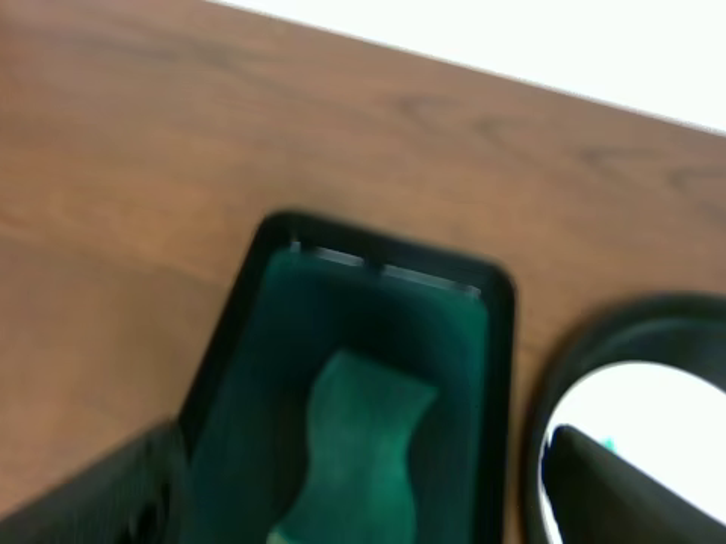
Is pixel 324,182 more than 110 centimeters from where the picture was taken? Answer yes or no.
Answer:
No
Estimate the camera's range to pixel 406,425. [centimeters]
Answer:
Roughly 29.9 centimeters
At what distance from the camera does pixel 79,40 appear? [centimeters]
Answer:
Roughly 47.9 centimeters
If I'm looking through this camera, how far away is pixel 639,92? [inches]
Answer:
Roughly 20.8 inches
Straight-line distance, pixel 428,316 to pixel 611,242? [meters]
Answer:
Roughly 0.199 meters
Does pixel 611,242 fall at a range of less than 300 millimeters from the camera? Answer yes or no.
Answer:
No
